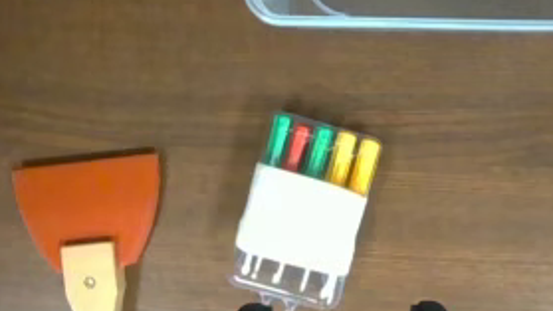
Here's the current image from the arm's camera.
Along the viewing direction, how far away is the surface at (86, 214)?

About 435 mm.

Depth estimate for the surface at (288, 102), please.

Looks like 419 mm.

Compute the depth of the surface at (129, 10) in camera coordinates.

I'd estimate 434 mm.

